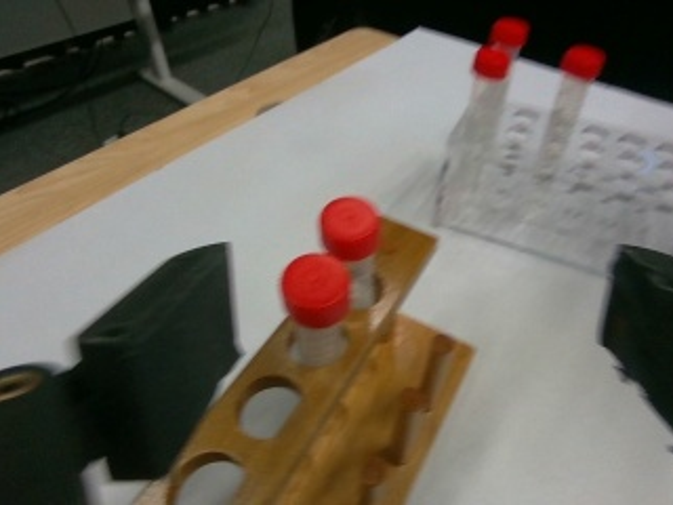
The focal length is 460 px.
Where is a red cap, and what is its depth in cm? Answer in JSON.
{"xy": [316, 280], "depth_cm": 13.2}
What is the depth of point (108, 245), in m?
0.318
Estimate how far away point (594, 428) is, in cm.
24.1
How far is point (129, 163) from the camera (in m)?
0.416
